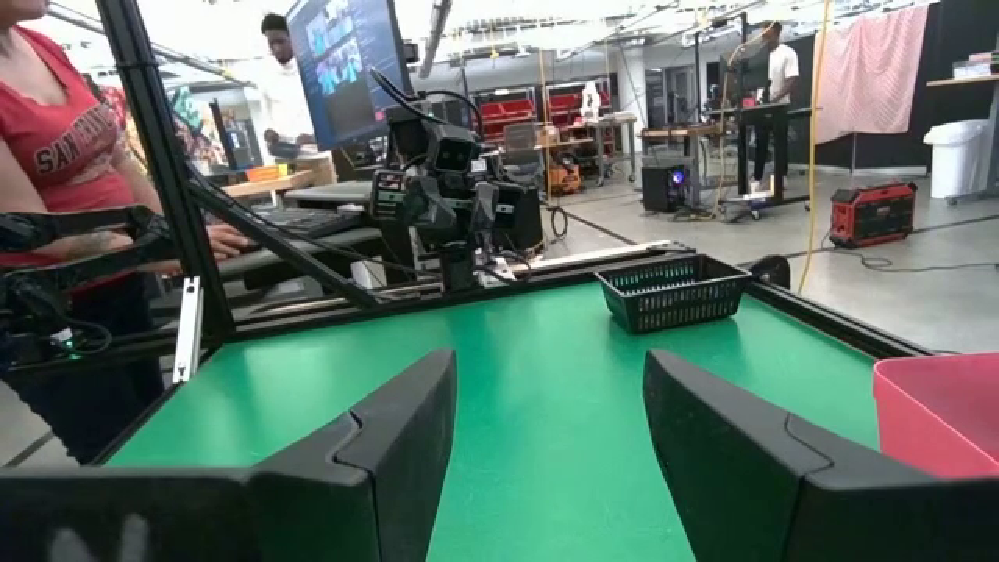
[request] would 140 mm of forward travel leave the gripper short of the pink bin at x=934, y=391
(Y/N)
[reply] Y.
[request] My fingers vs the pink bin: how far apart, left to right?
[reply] 278 mm right.
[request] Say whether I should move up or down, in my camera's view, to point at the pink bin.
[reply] Down.
